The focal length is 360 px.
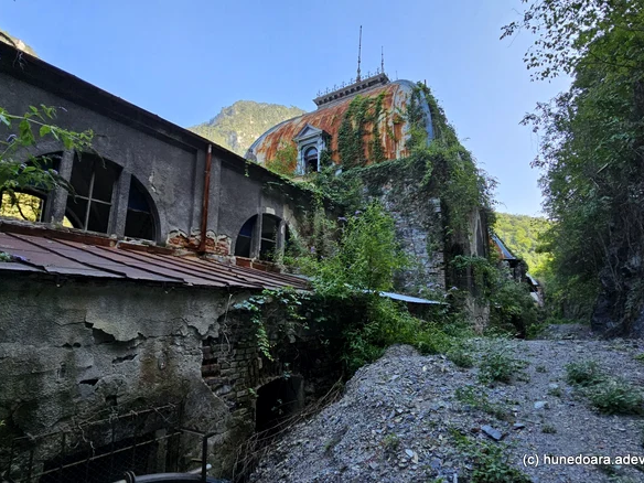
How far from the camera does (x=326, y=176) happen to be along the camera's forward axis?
1298 centimetres

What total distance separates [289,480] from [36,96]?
6.73m

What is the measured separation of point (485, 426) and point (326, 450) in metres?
1.56

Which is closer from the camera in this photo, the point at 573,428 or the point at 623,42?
the point at 573,428

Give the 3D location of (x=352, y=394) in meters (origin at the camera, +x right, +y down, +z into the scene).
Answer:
(0.38, 1.94, 4.66)

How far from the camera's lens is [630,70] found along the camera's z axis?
263 inches

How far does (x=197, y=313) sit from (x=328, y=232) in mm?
7161

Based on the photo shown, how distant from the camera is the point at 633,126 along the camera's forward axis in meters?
7.06

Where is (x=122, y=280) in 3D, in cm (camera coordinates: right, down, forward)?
(-192, 38, 349)

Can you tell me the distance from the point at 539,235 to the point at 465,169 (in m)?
6.82

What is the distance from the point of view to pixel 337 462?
3.40 m

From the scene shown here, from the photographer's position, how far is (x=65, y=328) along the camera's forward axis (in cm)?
321

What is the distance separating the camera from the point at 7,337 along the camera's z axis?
2902mm

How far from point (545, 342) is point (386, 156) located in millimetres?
7679

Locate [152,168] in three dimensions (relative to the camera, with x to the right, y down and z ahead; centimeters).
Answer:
(-341, -148, 728)

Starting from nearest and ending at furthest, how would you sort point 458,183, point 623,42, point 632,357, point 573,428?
point 573,428, point 632,357, point 623,42, point 458,183

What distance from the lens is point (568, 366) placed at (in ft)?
15.4

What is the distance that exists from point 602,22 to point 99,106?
9.17 m

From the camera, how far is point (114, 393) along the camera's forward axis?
3.46 m

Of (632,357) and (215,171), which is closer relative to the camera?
(632,357)

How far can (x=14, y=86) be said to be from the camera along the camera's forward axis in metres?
5.59

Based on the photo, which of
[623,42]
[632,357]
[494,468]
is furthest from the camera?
[623,42]

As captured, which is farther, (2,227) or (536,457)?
(2,227)
